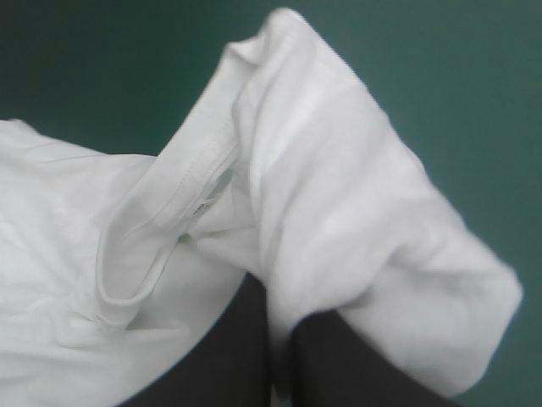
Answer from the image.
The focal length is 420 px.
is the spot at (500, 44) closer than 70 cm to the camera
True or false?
true
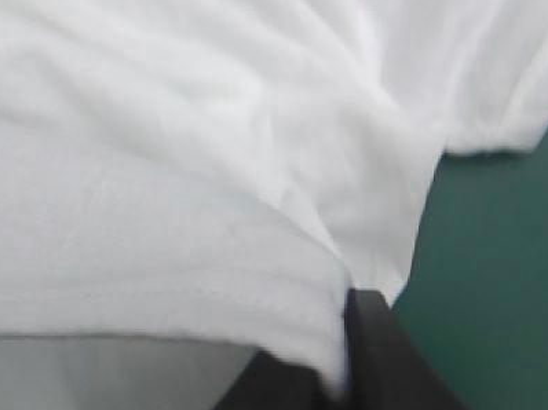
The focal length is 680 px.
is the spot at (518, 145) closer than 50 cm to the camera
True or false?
true
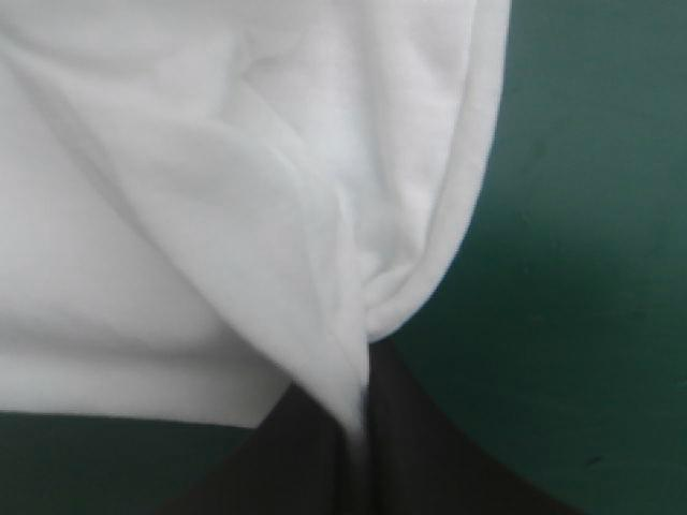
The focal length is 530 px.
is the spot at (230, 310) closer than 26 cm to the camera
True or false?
true
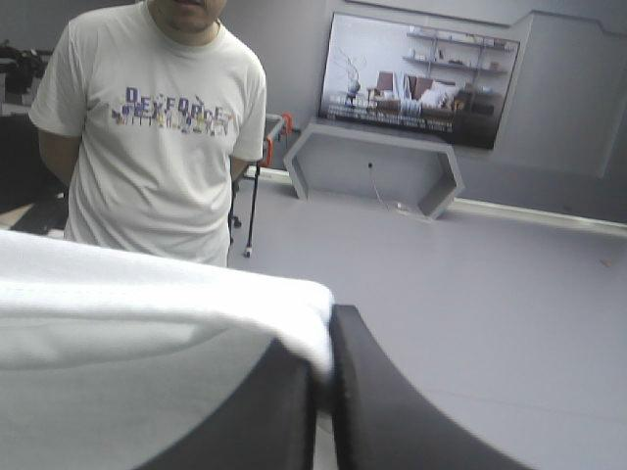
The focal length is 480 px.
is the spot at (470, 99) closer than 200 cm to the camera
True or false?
false
